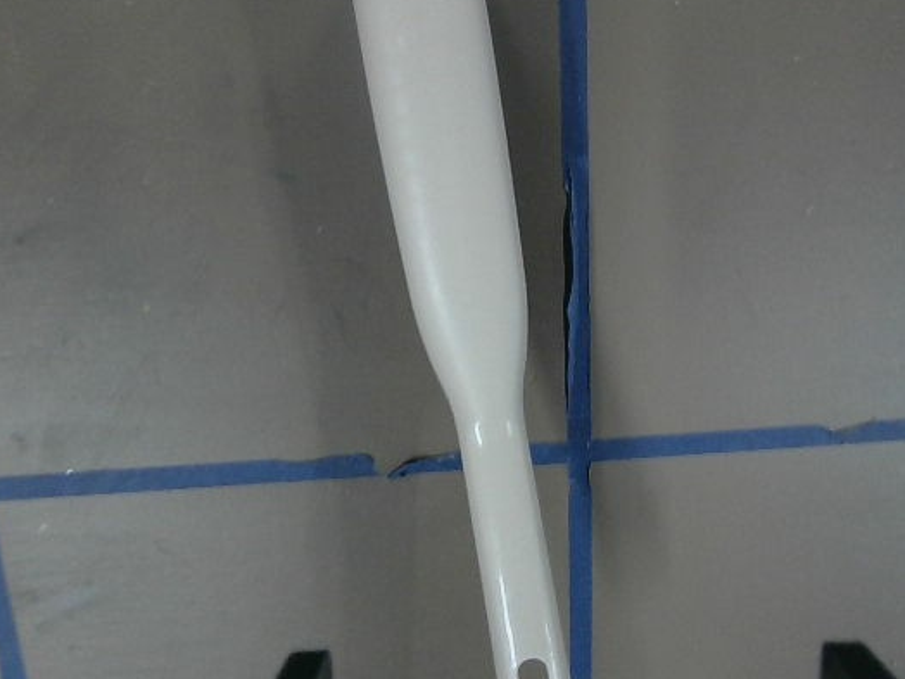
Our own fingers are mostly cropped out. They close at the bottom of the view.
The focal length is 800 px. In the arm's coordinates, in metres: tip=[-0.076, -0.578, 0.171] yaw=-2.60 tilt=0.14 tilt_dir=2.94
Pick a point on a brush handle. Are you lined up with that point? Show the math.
Brush handle: pixel (424, 25)
Going straight down, the gripper lands at: (519, 498)
Gap right in the image: about -0.026 m
Gap up in the image: about 0.145 m
Image right, in the arm's axes = (cos(yaw), sin(yaw)) = (cos(-2.60), sin(-2.60)) = (-0.857, -0.516)
Image up, in the arm's axes = (-sin(yaw), cos(yaw)) = (0.516, -0.857)
Move = gap right * image right + gap up * image up = -0.026 * (-0.857, -0.516) + 0.145 * (0.516, -0.857) = (0.097, -0.111) m
New position = tip + move = (-0.076, -0.578) + (0.097, -0.111) = (0.021, -0.689) m
Length of the move = sqrt(0.097^2 + (-0.111)^2) = 0.147 m
Lined up (within 0.02 m)? 0.147 >= 0.02, so no
